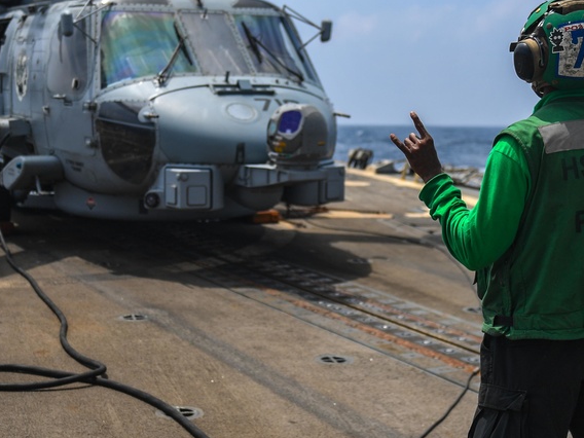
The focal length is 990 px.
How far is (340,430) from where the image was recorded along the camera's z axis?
549cm

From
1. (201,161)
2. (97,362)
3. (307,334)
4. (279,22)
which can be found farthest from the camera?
(279,22)

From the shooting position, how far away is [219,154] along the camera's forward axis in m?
9.78

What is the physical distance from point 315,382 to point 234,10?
6064mm

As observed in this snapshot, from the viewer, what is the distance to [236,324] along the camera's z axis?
25.7 ft

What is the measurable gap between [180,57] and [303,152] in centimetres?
192

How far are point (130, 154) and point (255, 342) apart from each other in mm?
3601

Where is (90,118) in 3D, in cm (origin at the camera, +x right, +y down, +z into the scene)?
(-216, -108, 1061)

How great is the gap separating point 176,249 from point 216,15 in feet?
8.82

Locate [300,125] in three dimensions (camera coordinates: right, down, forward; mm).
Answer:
(85, -907, 9616)

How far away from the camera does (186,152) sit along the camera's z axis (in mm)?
9830

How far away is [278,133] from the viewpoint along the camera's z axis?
9.67 metres

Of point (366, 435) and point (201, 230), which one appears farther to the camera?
point (201, 230)

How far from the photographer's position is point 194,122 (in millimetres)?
9819

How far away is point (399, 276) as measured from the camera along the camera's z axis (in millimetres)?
10233

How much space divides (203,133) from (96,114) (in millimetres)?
1445

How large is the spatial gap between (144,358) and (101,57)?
4883mm

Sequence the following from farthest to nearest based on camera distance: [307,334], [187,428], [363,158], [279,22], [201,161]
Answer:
[363,158], [279,22], [201,161], [307,334], [187,428]

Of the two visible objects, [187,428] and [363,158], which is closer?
[187,428]

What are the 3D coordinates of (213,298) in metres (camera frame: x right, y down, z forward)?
(-0.70, 0.71, 8.77)

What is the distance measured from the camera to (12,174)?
442 inches

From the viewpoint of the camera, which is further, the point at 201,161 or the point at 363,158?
the point at 363,158

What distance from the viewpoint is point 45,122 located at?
11.5 metres
